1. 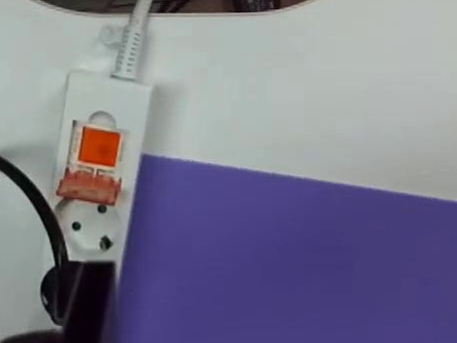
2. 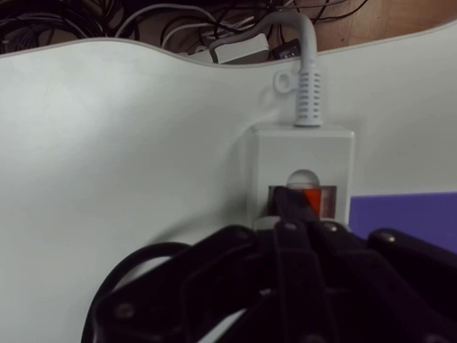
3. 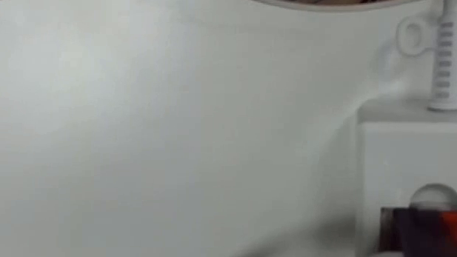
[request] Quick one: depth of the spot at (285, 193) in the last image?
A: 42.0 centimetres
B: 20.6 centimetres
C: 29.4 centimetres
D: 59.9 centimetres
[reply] B
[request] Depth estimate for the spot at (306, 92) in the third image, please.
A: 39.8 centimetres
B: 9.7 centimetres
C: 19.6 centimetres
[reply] C
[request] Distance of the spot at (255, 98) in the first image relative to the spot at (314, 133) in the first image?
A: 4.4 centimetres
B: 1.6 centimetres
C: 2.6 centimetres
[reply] A
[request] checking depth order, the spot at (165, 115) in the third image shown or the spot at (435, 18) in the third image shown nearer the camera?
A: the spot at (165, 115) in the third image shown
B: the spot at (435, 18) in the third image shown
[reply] B
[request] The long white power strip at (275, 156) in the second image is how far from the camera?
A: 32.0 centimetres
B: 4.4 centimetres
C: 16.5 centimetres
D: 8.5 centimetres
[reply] C
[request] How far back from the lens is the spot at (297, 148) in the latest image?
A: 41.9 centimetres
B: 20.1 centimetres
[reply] B
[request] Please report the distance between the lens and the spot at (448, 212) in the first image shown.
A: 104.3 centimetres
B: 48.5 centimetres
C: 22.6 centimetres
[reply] B
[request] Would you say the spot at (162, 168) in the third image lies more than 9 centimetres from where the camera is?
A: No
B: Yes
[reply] B
